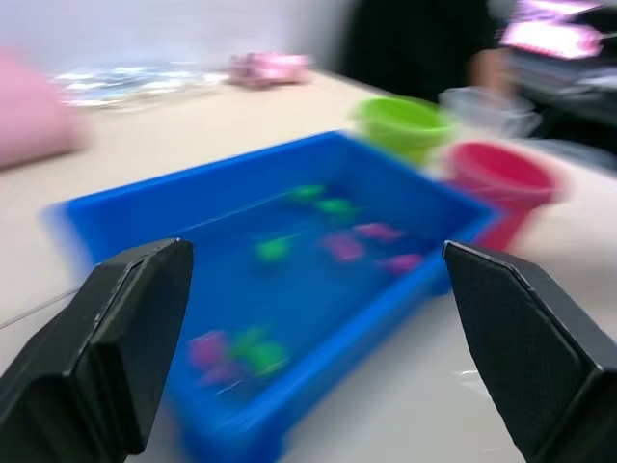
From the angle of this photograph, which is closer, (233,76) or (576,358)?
(576,358)

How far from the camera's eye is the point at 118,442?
65 millimetres

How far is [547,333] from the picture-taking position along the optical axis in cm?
6.3

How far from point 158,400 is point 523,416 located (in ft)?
0.231

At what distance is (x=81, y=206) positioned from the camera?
0.264 meters

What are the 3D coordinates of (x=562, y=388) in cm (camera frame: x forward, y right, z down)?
(6.0, 4.2, 2.5)

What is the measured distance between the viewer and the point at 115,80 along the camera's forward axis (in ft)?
2.155

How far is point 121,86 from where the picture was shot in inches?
25.44

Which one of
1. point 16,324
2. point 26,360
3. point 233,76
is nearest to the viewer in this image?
point 26,360

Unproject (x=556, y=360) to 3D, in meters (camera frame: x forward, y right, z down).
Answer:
(0.061, 0.042, 0.021)

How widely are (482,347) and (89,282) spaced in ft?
0.266

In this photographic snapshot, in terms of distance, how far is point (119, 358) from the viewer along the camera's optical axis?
60mm

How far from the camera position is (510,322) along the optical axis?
0.072 meters

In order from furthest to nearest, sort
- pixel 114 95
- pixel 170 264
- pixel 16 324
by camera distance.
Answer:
1. pixel 114 95
2. pixel 16 324
3. pixel 170 264

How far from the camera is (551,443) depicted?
0.062 meters

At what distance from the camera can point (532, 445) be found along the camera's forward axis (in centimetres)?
6.6

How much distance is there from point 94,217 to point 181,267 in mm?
215

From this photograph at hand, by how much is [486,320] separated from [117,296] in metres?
0.074

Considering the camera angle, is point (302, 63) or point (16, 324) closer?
point (16, 324)

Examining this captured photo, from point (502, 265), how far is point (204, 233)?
11.31 inches

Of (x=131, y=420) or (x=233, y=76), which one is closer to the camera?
(x=131, y=420)

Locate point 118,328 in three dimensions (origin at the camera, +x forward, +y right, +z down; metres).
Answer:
(0.060, -0.030, 0.016)
